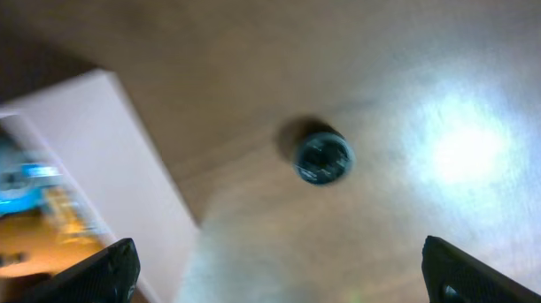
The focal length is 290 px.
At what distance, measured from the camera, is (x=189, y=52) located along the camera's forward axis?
0.750ft

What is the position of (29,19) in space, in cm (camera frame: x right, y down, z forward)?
(-18.5, -10.2, 22.0)

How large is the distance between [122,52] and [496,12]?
11.37 inches

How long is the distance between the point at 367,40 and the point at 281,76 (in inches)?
2.87

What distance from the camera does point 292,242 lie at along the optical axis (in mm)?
325

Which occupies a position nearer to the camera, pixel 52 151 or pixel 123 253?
pixel 123 253

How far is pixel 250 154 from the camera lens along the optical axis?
10.68 inches

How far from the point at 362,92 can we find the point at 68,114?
0.219m

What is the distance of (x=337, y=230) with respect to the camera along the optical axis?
31.5cm

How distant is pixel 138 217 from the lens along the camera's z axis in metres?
0.228

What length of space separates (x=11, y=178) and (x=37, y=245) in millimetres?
72

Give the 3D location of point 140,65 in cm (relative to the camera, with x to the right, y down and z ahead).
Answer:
(-10.7, -7.0, 23.5)

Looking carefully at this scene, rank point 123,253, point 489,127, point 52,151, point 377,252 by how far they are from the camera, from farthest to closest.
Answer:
point 377,252 → point 489,127 → point 52,151 → point 123,253

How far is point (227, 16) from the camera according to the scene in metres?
0.216

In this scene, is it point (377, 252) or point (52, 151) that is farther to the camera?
point (377, 252)

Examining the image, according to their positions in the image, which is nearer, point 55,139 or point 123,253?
point 123,253

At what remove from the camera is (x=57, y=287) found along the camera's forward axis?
0.067 meters

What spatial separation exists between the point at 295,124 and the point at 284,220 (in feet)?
0.369

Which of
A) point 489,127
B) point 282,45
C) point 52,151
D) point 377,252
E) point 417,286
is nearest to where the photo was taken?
point 52,151

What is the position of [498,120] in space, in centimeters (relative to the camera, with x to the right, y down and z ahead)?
(20.1, -2.7, 24.9)

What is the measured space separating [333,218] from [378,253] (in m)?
0.078

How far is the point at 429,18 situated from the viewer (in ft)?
0.697

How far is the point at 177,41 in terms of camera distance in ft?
0.739
